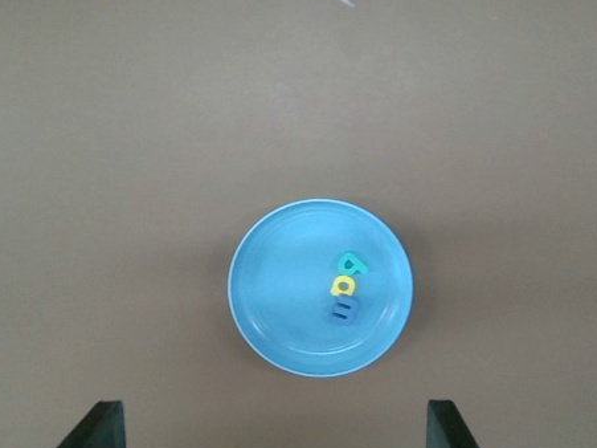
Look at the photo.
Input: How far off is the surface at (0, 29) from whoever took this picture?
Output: 0.550 m
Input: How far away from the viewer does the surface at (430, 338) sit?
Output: 0.580 m
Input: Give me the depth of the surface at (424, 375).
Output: 0.586 m
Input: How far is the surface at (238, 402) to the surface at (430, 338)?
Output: 0.233 m
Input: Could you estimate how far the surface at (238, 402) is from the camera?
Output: 0.600 m
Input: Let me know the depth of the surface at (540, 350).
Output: 0.576 m
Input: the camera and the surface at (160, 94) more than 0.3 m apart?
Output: yes
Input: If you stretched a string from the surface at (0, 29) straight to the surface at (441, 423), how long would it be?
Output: 0.607 m
